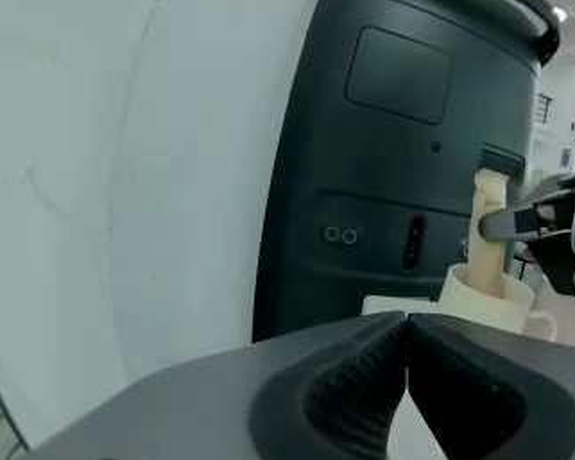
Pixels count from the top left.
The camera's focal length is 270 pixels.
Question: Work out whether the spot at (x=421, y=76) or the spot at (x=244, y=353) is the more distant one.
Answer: The spot at (x=421, y=76).

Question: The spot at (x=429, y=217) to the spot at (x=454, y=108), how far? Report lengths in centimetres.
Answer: 18.1cm.

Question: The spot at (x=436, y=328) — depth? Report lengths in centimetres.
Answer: 8.8cm.

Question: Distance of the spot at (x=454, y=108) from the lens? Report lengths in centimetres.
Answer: 32.7cm.

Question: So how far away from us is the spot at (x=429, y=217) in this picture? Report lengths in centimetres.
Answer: 37.6cm.

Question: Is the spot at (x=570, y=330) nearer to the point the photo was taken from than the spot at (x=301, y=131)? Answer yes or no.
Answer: Yes.

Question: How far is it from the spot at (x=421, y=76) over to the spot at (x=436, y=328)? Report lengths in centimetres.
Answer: 37.7cm.

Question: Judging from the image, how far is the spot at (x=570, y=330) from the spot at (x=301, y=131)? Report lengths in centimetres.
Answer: 41.2cm.

